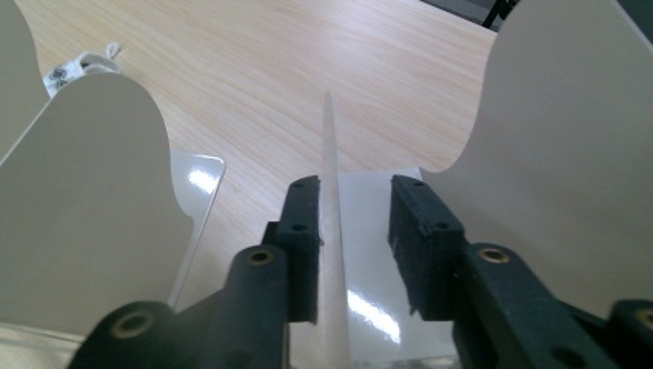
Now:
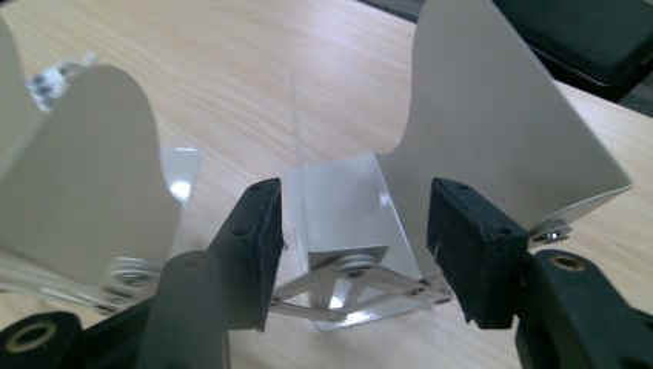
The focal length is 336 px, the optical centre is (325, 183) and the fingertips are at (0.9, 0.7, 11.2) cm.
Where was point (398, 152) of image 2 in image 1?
[453, 170]
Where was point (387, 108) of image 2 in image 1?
[430, 111]
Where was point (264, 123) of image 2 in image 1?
[295, 124]
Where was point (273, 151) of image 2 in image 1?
[306, 156]
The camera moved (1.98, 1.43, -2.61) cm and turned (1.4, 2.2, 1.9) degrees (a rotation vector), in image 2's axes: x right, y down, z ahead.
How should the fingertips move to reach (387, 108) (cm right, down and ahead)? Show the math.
Same point in image 1: (430, 111)
Lens distortion: small
Corrected for the turn = (430, 111) rotated by (-1.4, -2.2, -1.9) degrees = (413, 117)
Shift in x = 413 - 387 = 26 px
Pixels from centre = 413 - 325 = 88 px
Depth = (focal length × move right - pixels from centre × move ahead) / shift = (336 × 1.98 - 88 × (-2.61)) / 26 = (665.28 - (-229.68)) / 26 = 894.96 / 26 = 34.4 cm
Right of the camera = (x - centre x) × depth / focal length = (387 - 325) × 34.4 / 336 = 6.3 cm
Down from the camera = (y - centre y) × depth / focal length = (108 - 183) × 34.4 / 336 = -7.7 cm
From the fingertips = (right, down, depth) - fingertips = (6.3, -7.7, 34.4) - (0.9, 0.7, 11.2) = (5.4, -8.4, 23.2) cm
Is that point where the fingertips would close? no
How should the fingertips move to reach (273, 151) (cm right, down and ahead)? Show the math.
Same point in image 1: (306, 156)
Lens distortion: small
Corrected for the turn = (306, 156) rotated by (-1.4, -2.2, -1.9) degrees = (292, 165)
Shift in x = 292 - 273 = 19 px
Pixels from centre = 292 - 325 = -33 px
Depth = (focal length × move right - pixels from centre × move ahead) / shift = (336 × 1.98 - (-33) × (-2.61)) / 19 = (665.28 - 86.13) / 19 = 579.15 / 19 = 30.5 cm
Right of the camera = (x - centre x) × depth / focal length = (273 - 325) × 30.5 / 336 = -4.7 cm
Down from the camera = (y - centre y) × depth / focal length = (151 - 183) × 30.5 / 336 = -2.9 cm
From the fingertips = (right, down, depth) - fingertips = (-4.7, -2.9, 30.5) - (0.9, 0.7, 11.2) = (-5.6, -3.6, 19.3) cm
Is that point where the fingertips would close? no
